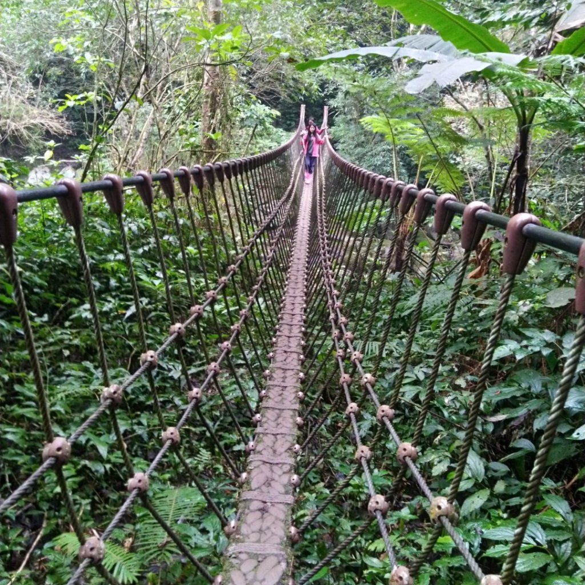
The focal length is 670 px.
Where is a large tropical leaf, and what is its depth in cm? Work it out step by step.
Location: (373, 51)
Edges: (296, 66), (447, 56)
Apparent size = √((447 - 296)² + (66 - 56)²) = 151 px
Actual size ≈ 109.8 cm
Depth = focal length · actual size / apparent size = 670 · 109.8 / 151 = 487.2 cm
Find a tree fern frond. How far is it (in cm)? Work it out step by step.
Location: (172, 515)
Edges: (141, 557), (192, 487)
Apparent size = √((192 - 141)² + (557 - 487)²) = 87 px
Actual size ≈ 49.8 cm
Depth = focal length · actual size / apparent size = 670 · 49.8 / 87 = 383.5 cm
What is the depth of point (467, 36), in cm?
489.2
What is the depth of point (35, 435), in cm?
403.9
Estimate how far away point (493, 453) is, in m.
4.273
